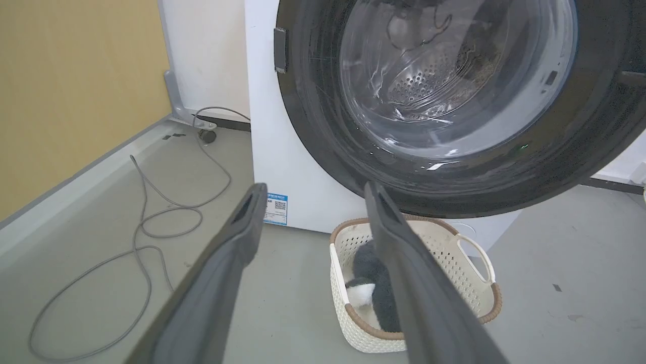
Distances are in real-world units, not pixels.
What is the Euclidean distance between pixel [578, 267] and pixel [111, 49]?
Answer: 1.518 m
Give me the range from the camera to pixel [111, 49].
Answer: 0.715 m
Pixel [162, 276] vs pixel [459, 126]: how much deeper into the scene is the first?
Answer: 0.107 m
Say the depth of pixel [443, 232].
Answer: 0.557 m
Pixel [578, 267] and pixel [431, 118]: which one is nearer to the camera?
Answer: pixel [431, 118]
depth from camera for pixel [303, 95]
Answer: 0.414 m
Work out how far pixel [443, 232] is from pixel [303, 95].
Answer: 0.429 m
